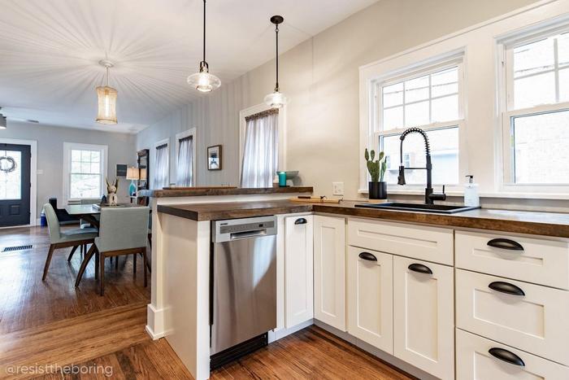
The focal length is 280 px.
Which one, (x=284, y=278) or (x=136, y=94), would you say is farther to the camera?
(x=136, y=94)

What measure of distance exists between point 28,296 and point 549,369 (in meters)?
3.89

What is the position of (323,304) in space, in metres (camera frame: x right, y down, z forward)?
(0.28, 0.82, 2.01)

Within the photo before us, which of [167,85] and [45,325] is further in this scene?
[167,85]

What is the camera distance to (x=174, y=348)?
1845 millimetres

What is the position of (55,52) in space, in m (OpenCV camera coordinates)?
(-2.71, -1.63, 3.31)

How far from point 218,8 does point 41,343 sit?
116 inches

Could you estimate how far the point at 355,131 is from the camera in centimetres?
251

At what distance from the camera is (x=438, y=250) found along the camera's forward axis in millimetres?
1413

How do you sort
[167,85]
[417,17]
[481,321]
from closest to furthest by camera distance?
[481,321] → [417,17] → [167,85]

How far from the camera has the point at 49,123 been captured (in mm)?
7242

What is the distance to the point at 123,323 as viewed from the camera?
2234mm

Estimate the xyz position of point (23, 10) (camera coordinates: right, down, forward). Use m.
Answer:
(-2.34, -1.61, 2.51)

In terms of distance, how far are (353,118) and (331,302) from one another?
1.56 metres

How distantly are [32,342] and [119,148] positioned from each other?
7.65 m

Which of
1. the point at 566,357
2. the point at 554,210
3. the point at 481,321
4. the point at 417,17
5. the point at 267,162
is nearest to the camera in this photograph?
the point at 566,357

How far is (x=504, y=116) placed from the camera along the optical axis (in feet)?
5.76

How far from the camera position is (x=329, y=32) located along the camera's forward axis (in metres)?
2.77

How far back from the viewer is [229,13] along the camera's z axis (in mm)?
2596

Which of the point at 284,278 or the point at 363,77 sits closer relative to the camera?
the point at 284,278

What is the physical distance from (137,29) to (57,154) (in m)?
6.66

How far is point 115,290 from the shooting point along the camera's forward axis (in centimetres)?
293

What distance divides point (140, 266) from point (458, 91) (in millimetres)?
4126
